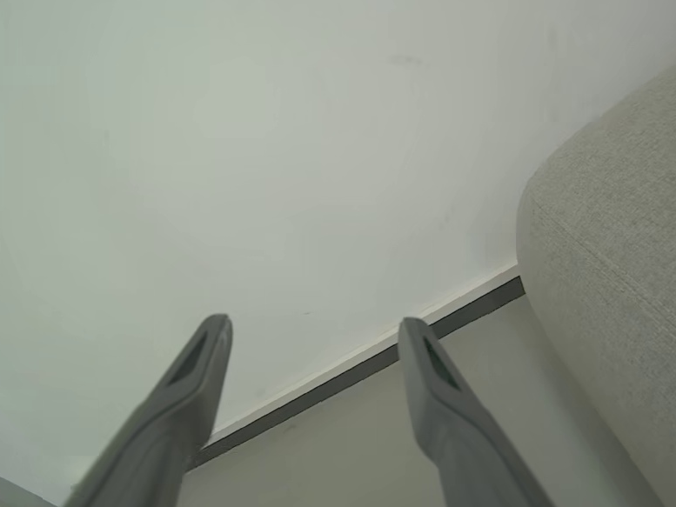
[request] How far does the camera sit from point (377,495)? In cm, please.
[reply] 62.7 cm
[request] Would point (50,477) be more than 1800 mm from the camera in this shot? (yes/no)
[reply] No
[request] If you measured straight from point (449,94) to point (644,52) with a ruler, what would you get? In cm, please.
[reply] 26.3 cm
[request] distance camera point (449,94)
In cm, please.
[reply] 60.5 cm
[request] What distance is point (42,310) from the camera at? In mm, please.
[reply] 725 mm
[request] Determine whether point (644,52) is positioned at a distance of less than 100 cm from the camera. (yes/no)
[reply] Yes
